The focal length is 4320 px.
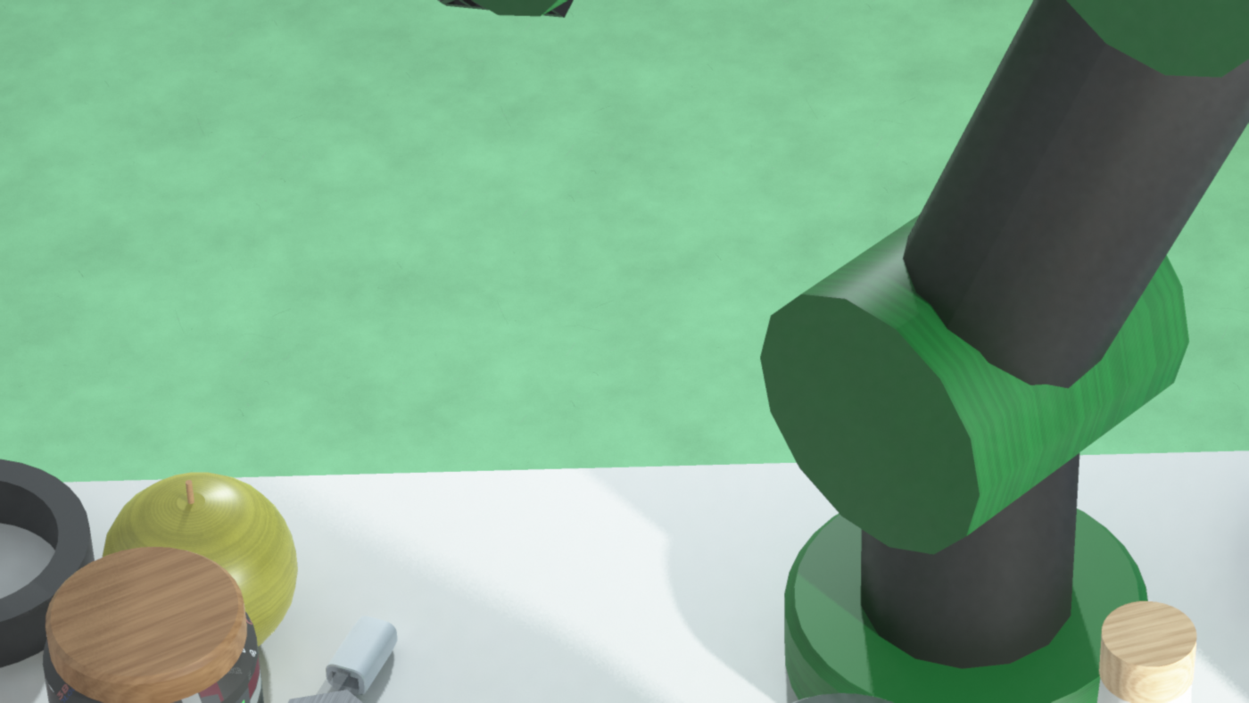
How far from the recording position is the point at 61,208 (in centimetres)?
329.9

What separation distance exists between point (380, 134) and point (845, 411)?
182.5cm

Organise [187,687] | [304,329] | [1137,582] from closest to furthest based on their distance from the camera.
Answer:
[187,687] < [1137,582] < [304,329]

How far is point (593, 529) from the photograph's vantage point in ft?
5.754

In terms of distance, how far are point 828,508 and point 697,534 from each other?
0.055m

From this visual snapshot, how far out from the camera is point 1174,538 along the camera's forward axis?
1741mm

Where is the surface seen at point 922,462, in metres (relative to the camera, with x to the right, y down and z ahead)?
(0.106, 0.040, 1.545)

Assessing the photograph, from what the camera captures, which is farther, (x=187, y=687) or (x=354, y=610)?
(x=354, y=610)

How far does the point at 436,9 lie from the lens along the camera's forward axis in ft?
11.433

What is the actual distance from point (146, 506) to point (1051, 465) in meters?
0.356

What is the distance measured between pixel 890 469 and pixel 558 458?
1.511 m

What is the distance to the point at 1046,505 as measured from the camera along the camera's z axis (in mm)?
1596

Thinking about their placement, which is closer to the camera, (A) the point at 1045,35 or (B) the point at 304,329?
(A) the point at 1045,35

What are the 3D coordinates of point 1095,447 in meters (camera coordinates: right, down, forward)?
(0.333, 0.068, 3.059)

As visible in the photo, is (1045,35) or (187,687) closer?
(1045,35)

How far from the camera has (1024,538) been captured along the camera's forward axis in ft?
5.249

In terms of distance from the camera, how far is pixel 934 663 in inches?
64.56

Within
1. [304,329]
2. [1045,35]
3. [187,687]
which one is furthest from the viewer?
[304,329]

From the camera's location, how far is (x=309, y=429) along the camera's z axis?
309.6 cm

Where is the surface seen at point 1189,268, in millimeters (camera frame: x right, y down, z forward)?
(419, -62, 3209)

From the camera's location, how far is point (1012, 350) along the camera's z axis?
4.978ft

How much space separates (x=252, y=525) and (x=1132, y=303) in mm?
363

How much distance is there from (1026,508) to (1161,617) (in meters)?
0.219
